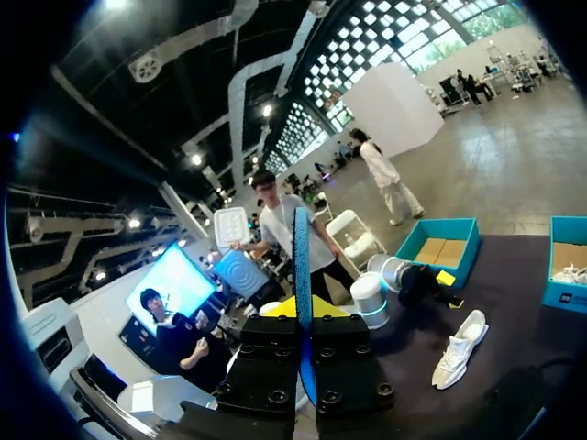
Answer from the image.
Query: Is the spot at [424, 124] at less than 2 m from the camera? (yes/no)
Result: No.
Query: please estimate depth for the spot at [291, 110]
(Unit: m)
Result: That's 7.12 m.
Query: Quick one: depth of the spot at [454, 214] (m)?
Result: Roughly 1.97 m.
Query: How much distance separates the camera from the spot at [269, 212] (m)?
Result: Around 1.64 m.
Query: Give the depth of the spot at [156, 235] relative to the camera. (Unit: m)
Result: Roughly 5.90 m from the viewpoint.
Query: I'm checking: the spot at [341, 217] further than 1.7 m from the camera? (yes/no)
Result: Yes.
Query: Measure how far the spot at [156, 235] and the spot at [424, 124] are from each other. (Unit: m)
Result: I get 10.15 m.
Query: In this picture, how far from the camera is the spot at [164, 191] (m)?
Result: It's about 5.30 m away.
